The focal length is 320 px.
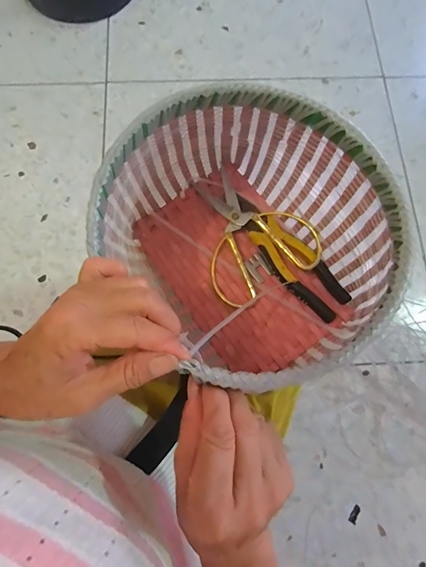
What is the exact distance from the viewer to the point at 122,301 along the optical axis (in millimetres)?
203

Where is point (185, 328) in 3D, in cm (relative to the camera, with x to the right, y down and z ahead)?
(-3.3, 5.3, 38.6)

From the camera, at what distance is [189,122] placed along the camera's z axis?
0.301 meters

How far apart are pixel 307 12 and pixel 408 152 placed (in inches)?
24.12

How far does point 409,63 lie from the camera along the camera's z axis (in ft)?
3.424

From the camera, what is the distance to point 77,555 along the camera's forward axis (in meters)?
0.179

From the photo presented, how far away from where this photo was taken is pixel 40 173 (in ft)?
3.046

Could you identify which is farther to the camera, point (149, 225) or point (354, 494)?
point (354, 494)

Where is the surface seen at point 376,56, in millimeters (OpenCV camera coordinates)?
(532, -740, 1052)

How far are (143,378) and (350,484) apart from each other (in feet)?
2.501

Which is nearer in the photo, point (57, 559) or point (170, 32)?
point (57, 559)

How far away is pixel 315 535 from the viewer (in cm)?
71.4

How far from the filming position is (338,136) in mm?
258

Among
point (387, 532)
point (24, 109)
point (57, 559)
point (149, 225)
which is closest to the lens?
point (57, 559)

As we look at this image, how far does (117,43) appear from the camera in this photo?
3.373 ft

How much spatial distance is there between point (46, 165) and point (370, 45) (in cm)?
109.9

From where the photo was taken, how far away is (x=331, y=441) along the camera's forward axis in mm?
759

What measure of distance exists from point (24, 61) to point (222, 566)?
1.318 meters

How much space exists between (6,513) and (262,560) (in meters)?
0.164

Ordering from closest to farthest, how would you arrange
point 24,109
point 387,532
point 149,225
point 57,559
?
point 57,559 → point 149,225 → point 387,532 → point 24,109

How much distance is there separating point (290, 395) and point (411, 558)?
662 mm

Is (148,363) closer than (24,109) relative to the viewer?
Yes

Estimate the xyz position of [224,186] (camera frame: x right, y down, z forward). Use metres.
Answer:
(0.015, -0.126, 0.420)
